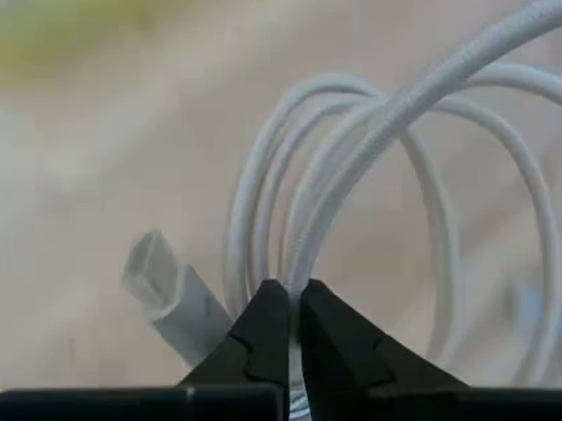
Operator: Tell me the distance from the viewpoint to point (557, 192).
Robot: 0.305m.
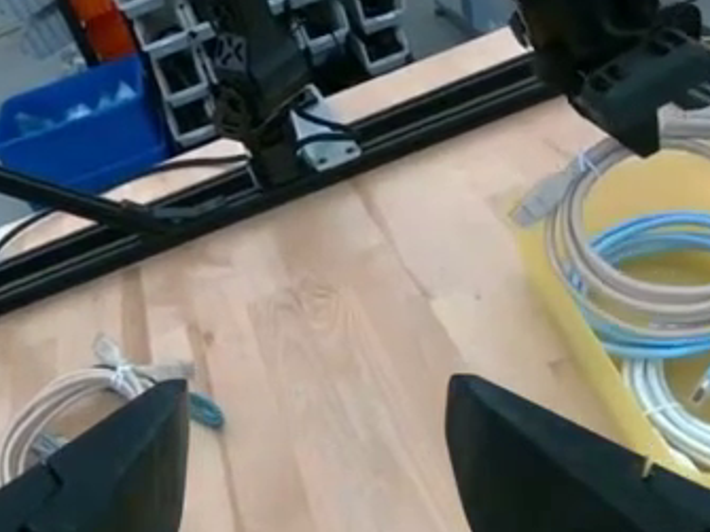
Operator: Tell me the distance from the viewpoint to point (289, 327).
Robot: 0.597m.
